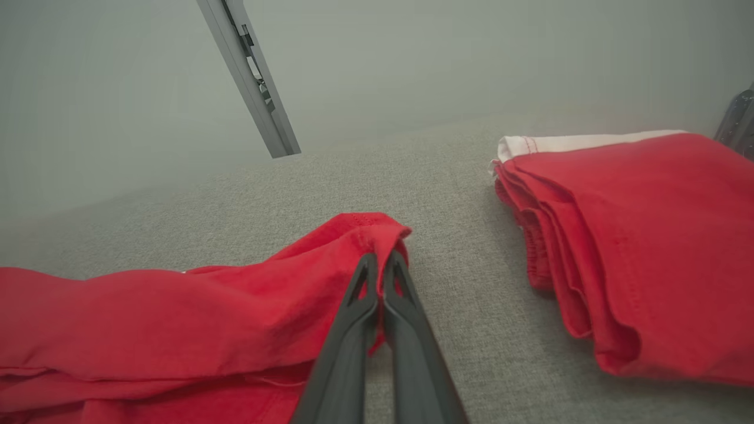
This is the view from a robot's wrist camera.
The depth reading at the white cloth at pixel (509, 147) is 7 inches.
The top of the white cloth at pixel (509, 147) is 2 inches above the tabletop.
